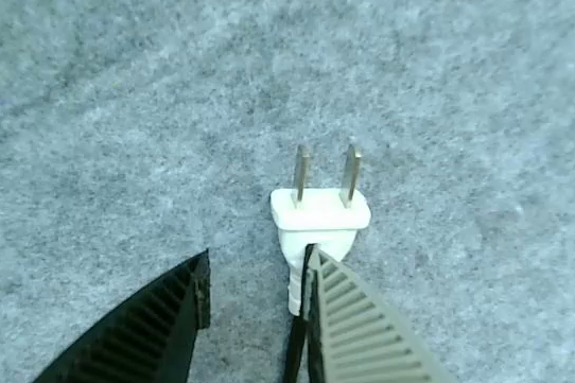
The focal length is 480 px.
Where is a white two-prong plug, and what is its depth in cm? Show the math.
Location: (325, 218)
Edge pixels: (278, 233), (369, 217)
Span in the image = √((369 - 278)² + (233 - 217)²) = 92 px
True span ≈ 2.3 cm
Distance from the camera = focal length × true span / span in the image = 480 × 2.3 / 92 = 12.0 cm
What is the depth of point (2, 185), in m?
0.114
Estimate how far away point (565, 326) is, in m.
0.160
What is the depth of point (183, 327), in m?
0.108
